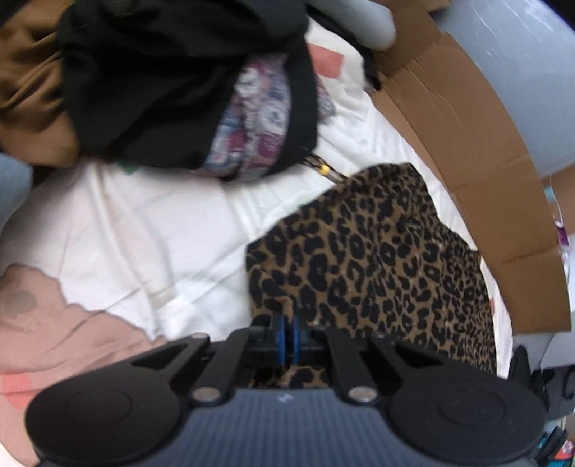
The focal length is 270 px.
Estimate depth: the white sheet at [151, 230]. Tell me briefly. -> The distance from the camera to the white sheet at [151, 230] is 17.5cm.
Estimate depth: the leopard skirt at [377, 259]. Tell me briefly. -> The distance from the camera to the leopard skirt at [377, 259] is 28.2cm.
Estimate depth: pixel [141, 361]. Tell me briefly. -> The distance from the camera to pixel [141, 361] is 7.0cm.
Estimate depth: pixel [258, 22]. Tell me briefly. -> The distance from the camera to pixel [258, 22] is 14.1cm.
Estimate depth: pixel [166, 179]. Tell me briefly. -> The distance from the camera to pixel [166, 179] is 18.7cm.
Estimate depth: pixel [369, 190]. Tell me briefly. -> The distance from the camera to pixel [369, 190] is 30.2cm.
